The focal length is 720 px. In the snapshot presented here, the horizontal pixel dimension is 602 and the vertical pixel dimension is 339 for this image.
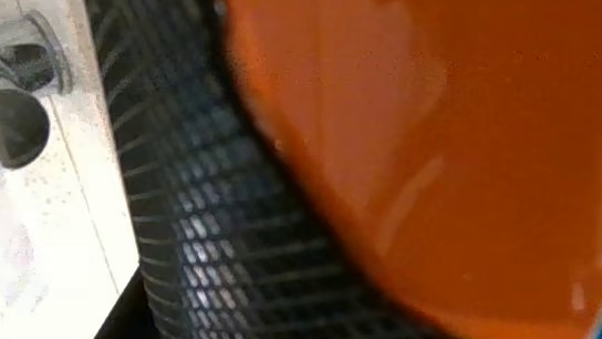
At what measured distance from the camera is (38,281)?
572 millimetres

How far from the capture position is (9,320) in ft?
1.865

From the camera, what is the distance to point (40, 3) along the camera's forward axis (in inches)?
16.78

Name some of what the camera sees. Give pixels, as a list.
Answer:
- orange bottle (477, 114)

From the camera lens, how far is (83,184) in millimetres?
537

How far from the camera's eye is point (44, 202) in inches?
21.29

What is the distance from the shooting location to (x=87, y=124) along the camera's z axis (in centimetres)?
46.2

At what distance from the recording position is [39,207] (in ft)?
1.777
